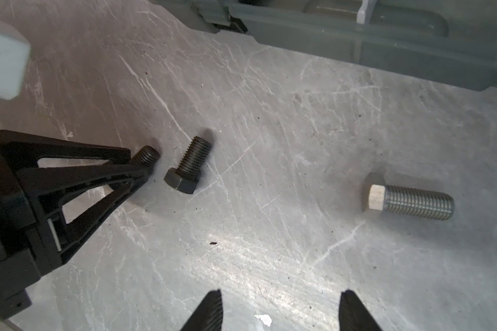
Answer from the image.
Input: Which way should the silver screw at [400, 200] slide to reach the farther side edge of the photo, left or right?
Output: left
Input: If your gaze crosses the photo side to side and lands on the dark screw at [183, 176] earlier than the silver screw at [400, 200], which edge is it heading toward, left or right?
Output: right
